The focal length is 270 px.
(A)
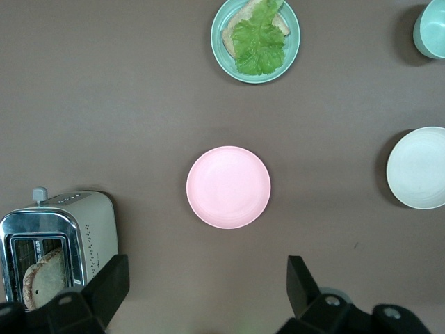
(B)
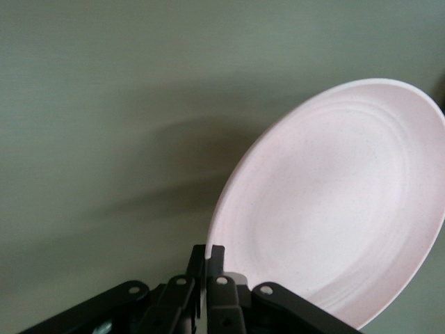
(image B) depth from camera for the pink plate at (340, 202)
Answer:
Roughly 18.8 cm from the viewpoint.
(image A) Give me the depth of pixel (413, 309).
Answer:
Somewhere near 70.5 cm.
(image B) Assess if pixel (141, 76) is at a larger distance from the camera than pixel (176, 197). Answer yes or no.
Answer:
no
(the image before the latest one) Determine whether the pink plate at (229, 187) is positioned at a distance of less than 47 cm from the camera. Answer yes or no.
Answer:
no
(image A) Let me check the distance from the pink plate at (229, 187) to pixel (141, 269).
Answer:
~31.0 cm
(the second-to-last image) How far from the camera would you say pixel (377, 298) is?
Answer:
Pixel (377, 298) sits about 70.1 cm away.
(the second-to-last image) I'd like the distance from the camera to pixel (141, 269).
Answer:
Looks like 68.7 cm.
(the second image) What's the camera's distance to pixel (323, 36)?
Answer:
I'd estimate 26.1 cm.
